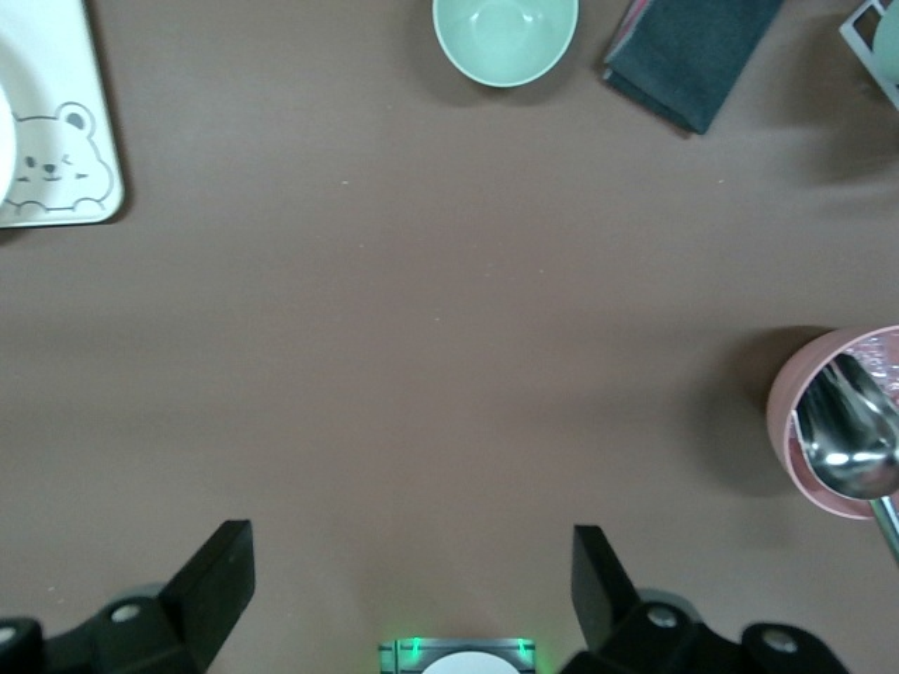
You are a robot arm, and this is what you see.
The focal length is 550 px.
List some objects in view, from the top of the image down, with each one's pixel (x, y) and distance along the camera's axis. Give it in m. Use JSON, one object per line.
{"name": "mint green bowl", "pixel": [492, 42], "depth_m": 0.492}
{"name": "dark green cloth", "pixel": [680, 61], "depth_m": 0.491}
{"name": "white bear tray", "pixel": [66, 169], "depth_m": 0.527}
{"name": "pink cup", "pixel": [791, 382], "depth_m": 0.526}
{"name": "metal spoon", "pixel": [847, 428], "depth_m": 0.529}

